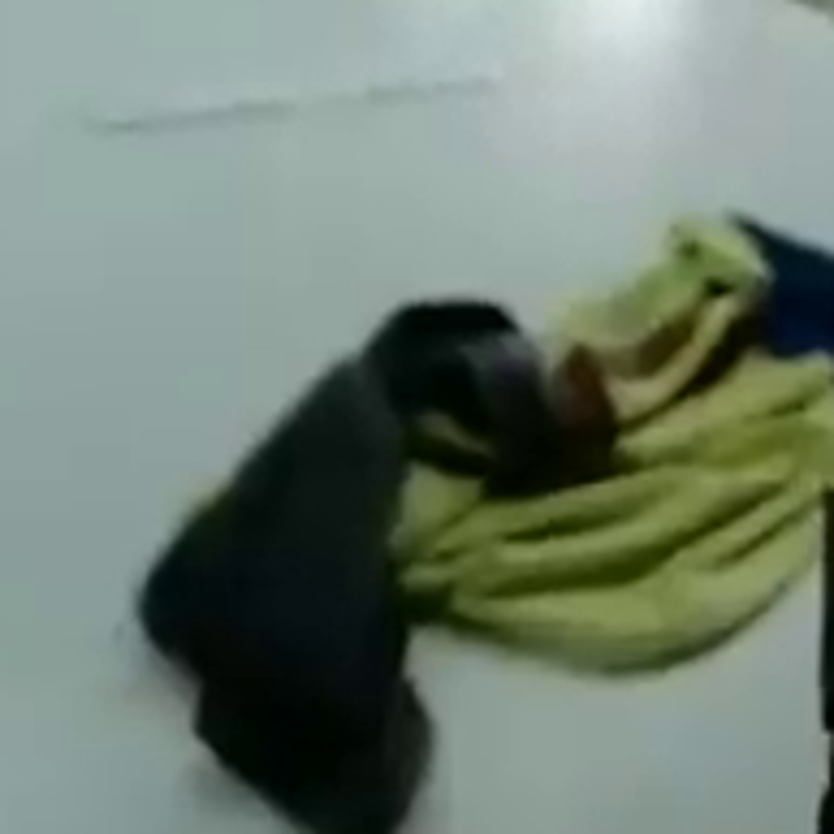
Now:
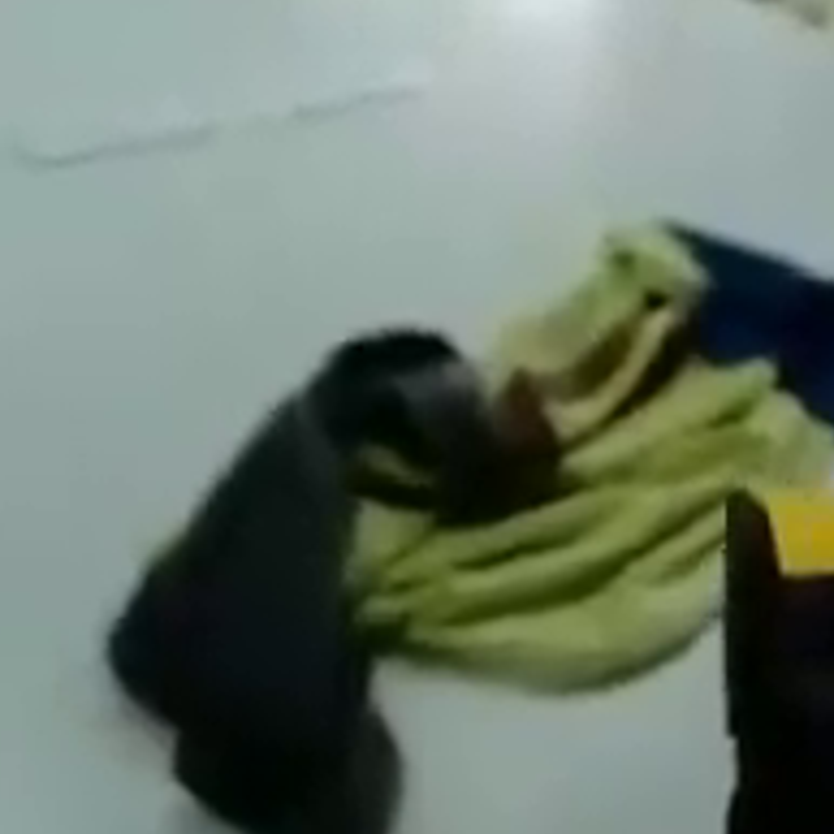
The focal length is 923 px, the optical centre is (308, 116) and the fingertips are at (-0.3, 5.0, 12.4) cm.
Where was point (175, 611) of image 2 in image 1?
[220, 560]
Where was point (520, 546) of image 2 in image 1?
[571, 522]
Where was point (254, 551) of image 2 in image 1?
[304, 507]
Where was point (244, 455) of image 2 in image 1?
[296, 412]
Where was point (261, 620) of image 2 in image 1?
[312, 574]
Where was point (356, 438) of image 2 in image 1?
[415, 402]
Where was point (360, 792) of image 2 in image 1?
[391, 764]
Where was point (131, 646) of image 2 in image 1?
[165, 597]
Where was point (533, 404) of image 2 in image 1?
[594, 380]
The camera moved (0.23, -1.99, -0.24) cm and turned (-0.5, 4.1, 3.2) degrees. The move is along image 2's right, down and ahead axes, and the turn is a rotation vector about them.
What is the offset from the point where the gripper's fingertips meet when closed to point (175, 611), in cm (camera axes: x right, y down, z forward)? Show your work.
In image 1: (220, 560)
Lens distortion: too large to triangulate
Depth by eye: about 24.9 cm
Right of the camera: about -4.1 cm
Down from the camera: about 15.0 cm
Offset = (right, down, depth) - fingertips = (-4.1, 15.0, 24.9) - (-0.3, 5.0, 12.4) = (-3.8, 10.0, 12.5) cm
Would the fingertips close on that exact spot? no
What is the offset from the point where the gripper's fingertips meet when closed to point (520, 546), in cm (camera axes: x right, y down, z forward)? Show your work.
In image 1: (571, 522)
Lens distortion: too large to triangulate
Depth by eye: about 28.7 cm
Right of the camera: about 7.3 cm
Down from the camera: about 14.8 cm
Offset = (right, down, depth) - fingertips = (7.3, 14.8, 28.7) - (-0.3, 5.0, 12.4) = (7.6, 9.8, 16.3) cm
Would the fingertips close on that exact spot? no
